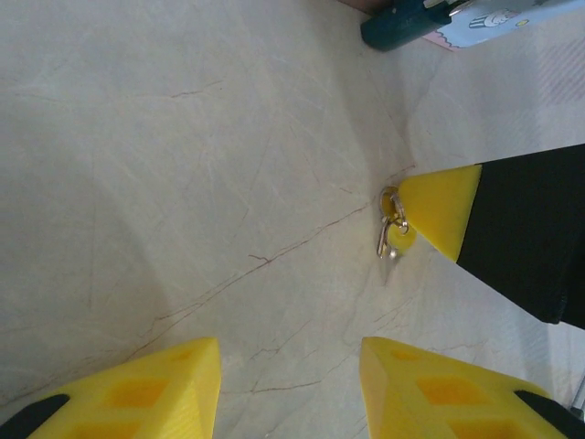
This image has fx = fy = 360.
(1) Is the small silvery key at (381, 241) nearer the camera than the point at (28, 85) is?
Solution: no
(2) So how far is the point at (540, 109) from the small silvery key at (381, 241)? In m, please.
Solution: 0.272 m
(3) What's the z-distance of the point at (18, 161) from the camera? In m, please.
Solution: 0.071 m
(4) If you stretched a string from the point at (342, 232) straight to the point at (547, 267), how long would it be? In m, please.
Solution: 0.067 m
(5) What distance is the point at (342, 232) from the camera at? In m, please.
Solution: 0.137 m
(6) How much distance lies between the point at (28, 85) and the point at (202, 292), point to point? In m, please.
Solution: 0.061 m
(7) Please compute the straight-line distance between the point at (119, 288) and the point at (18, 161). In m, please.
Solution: 0.034 m
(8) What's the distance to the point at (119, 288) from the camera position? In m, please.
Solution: 0.083 m
